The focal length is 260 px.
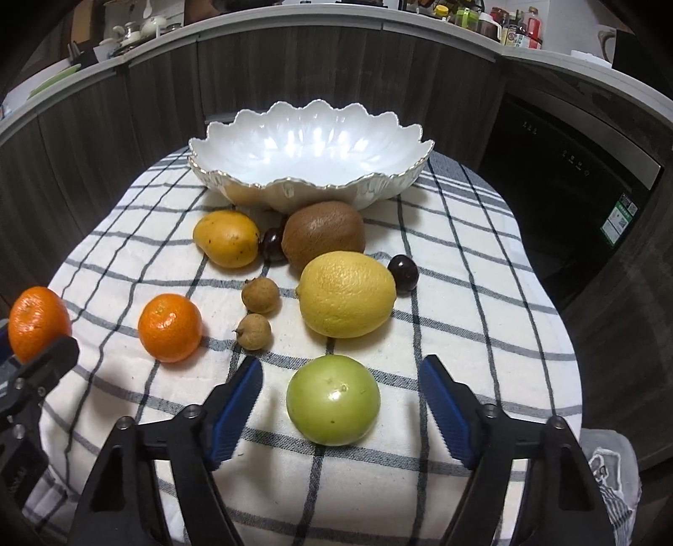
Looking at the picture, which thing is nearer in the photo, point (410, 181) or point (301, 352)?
point (301, 352)

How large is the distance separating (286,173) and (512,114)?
0.669 meters

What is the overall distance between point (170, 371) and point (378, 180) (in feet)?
0.669

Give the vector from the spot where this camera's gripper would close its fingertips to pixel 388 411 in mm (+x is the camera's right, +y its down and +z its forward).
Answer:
(27, 37, 12)

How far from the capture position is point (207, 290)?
0.609 feet

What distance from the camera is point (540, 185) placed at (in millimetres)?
423

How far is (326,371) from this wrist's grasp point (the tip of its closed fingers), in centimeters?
1.8

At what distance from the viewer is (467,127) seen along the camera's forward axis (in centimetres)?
65.2

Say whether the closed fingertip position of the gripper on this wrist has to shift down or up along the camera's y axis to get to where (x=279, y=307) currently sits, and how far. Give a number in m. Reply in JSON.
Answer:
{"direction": "up", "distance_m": 0.023}

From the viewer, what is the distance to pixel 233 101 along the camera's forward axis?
2.117 ft

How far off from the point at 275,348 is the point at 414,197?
240 millimetres

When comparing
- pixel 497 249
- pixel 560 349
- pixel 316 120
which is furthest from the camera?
pixel 316 120

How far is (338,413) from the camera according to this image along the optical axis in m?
0.102

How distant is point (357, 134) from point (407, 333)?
0.308m

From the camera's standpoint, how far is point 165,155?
2.587ft

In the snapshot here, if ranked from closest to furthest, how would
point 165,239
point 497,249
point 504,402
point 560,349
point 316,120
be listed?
point 504,402, point 560,349, point 165,239, point 497,249, point 316,120

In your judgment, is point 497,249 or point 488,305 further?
point 497,249

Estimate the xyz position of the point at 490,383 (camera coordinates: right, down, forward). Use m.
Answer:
(0.107, 0.068, 0.154)

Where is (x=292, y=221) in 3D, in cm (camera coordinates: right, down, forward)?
(-3.4, -4.9, 18.1)

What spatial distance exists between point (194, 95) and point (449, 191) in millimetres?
899

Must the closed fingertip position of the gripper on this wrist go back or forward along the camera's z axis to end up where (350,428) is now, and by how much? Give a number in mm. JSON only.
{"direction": "back", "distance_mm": 26}

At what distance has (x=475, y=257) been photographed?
0.236 meters

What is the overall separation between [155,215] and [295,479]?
11.86 inches

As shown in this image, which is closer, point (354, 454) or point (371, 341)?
point (354, 454)

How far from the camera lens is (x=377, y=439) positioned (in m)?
0.130

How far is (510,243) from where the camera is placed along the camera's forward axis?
261 mm

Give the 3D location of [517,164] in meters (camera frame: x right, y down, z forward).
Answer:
(0.462, -0.325, 0.503)
